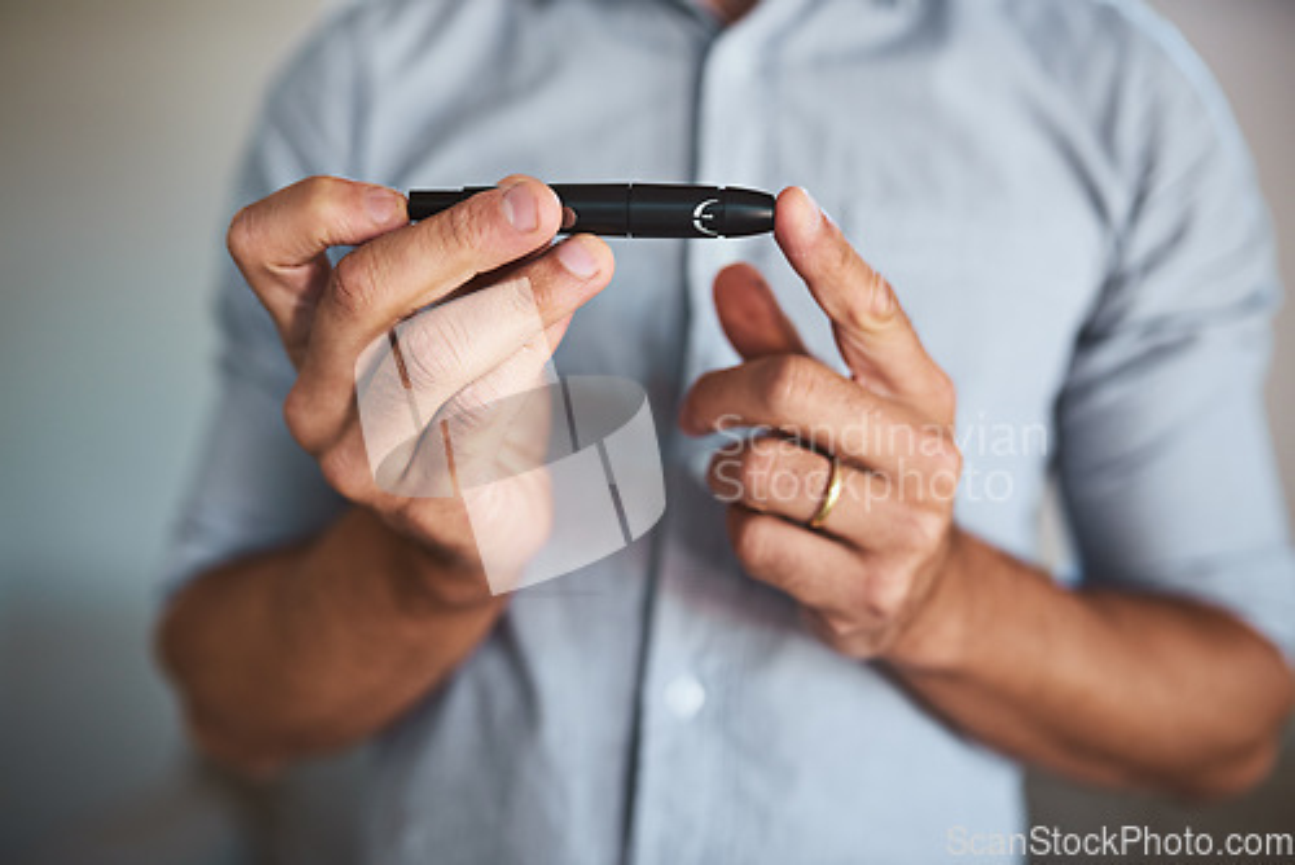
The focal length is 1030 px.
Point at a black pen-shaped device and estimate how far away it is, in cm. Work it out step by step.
Location: (638, 208)
Opposite edges: (410, 200), (773, 216)
Apparent span = √((773 - 410)² + (216 - 200)²) = 363 px
True span ≈ 10.8 cm
Depth = focal length × true span / apparent span = 1030 × 10.8 / 363 = 30.6 cm
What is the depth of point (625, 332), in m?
0.401
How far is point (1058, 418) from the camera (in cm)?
41.8
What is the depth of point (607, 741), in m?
0.435
